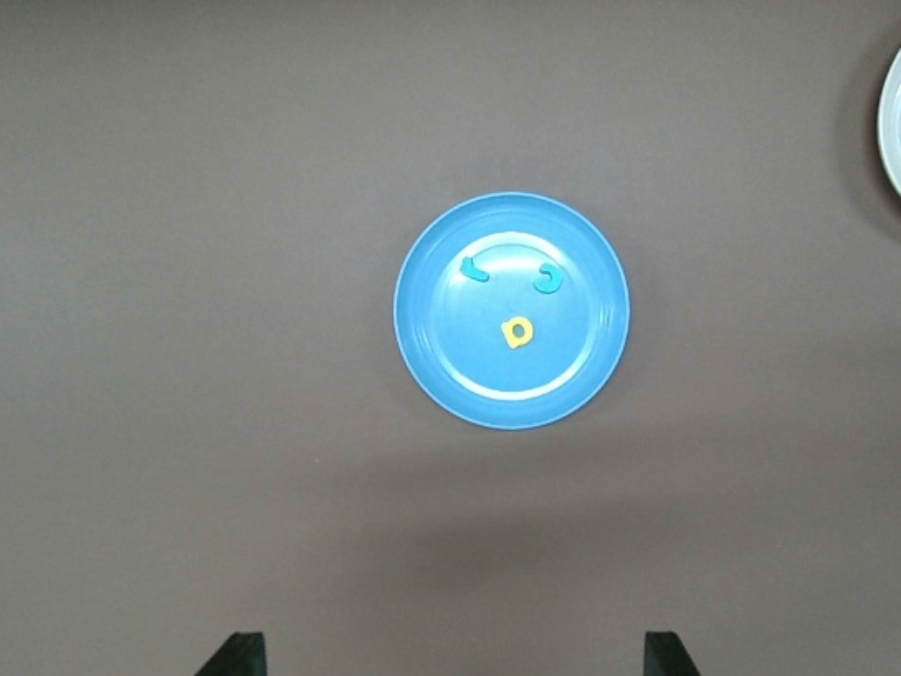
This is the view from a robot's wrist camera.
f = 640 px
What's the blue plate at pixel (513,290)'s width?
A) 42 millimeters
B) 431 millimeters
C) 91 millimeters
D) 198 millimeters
D) 198 millimeters

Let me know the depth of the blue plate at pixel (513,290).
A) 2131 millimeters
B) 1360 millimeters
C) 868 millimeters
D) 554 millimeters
D) 554 millimeters

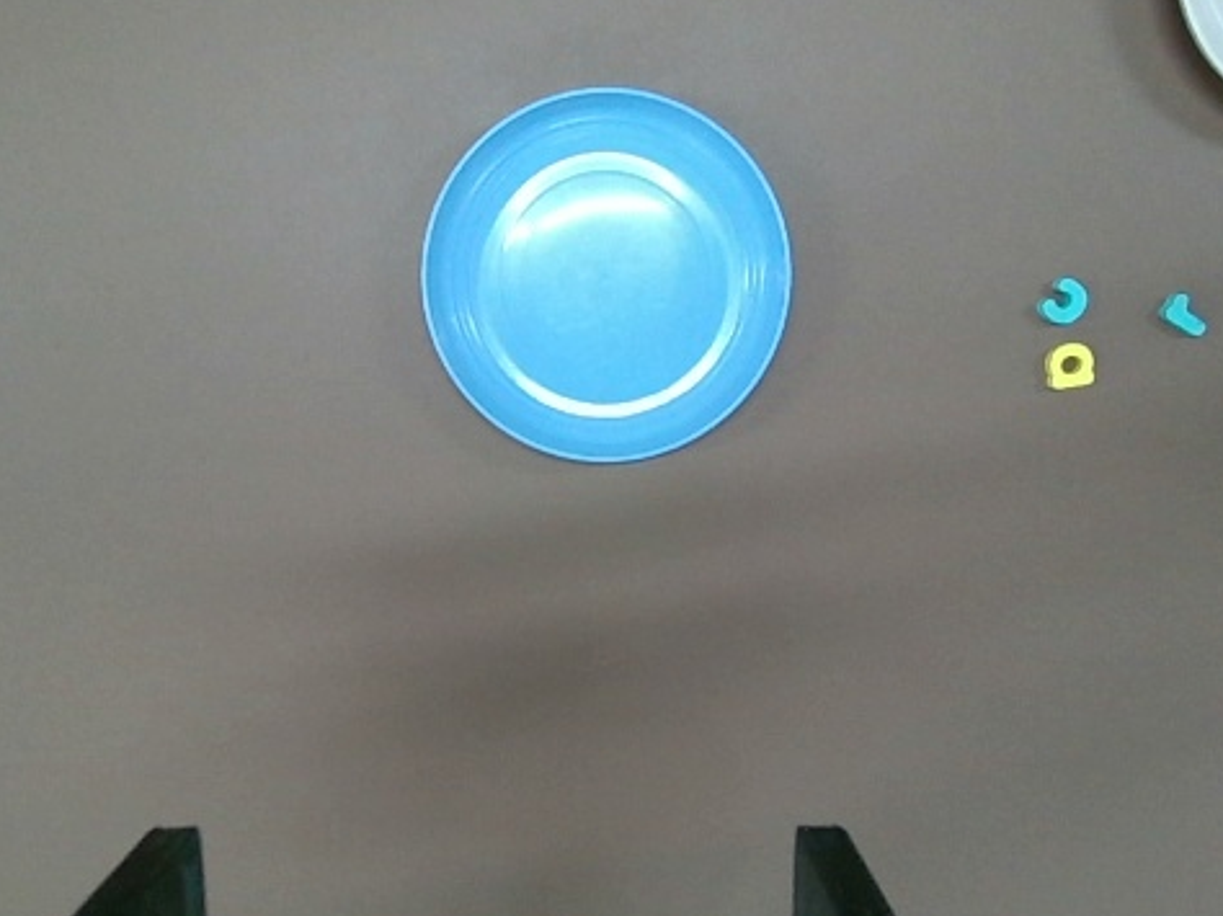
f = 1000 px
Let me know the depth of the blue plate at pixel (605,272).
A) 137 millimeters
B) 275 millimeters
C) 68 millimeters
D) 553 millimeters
D) 553 millimeters

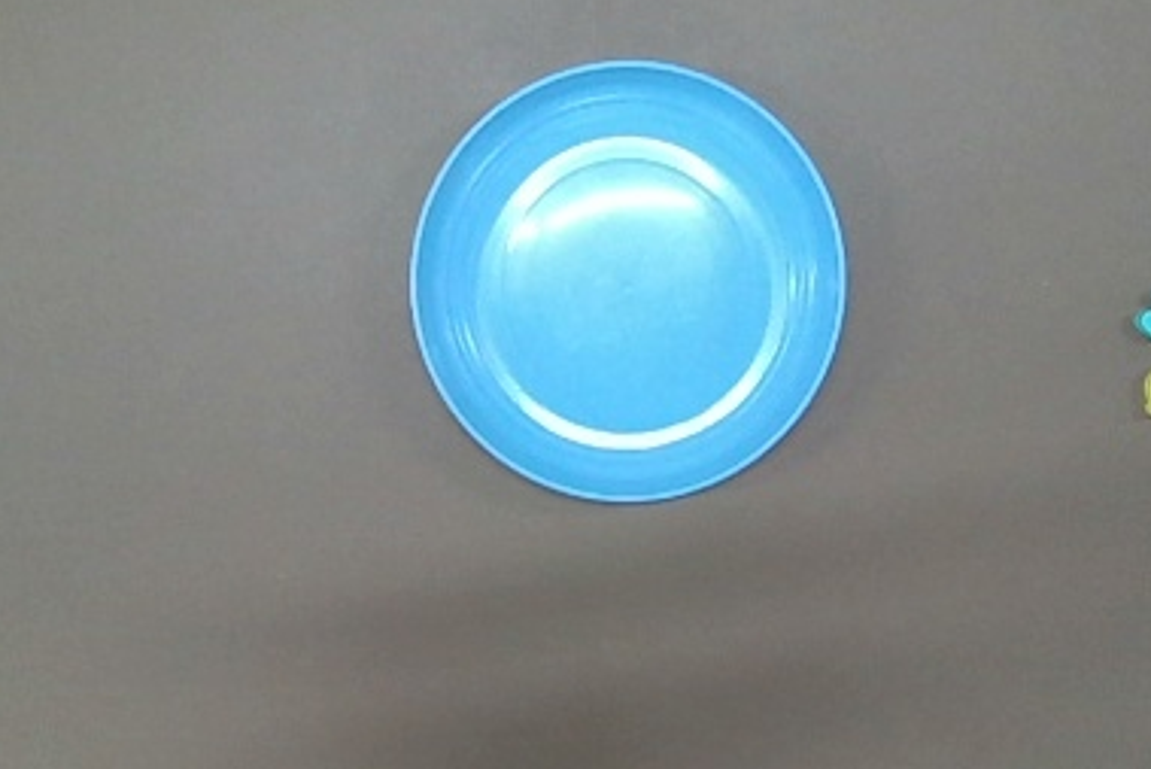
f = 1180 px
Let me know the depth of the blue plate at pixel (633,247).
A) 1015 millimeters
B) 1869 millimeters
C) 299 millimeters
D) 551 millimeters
D) 551 millimeters

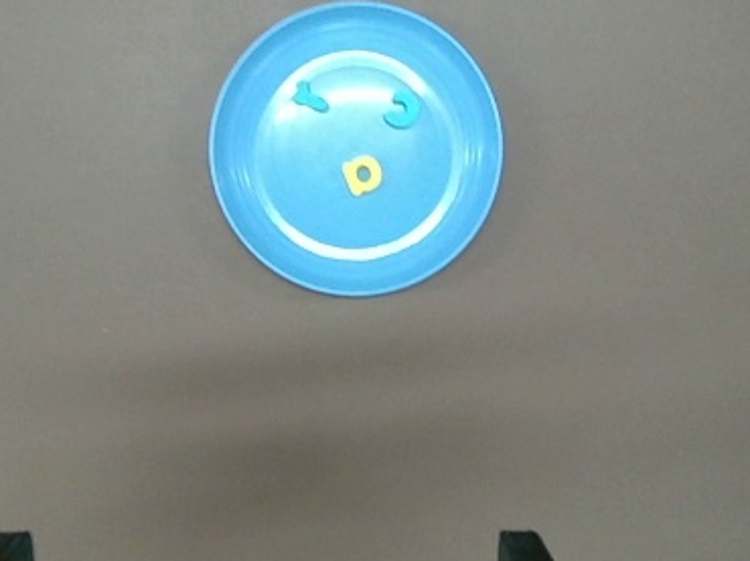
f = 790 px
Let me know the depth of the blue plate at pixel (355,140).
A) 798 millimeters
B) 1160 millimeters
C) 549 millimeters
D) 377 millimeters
C) 549 millimeters

